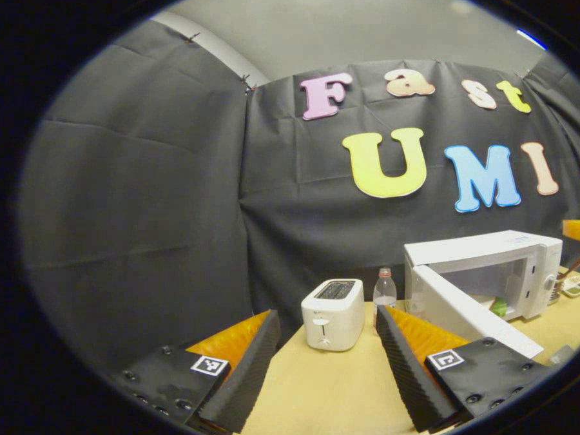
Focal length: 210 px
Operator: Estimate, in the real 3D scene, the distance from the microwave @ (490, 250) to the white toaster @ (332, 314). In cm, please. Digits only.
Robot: 41.8
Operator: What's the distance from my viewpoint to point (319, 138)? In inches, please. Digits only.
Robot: 33.8
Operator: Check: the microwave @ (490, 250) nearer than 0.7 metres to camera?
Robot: yep
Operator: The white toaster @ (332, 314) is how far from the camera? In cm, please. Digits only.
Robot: 41.8
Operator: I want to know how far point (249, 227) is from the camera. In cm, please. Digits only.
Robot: 91.7
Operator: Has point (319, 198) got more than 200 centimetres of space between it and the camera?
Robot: nope
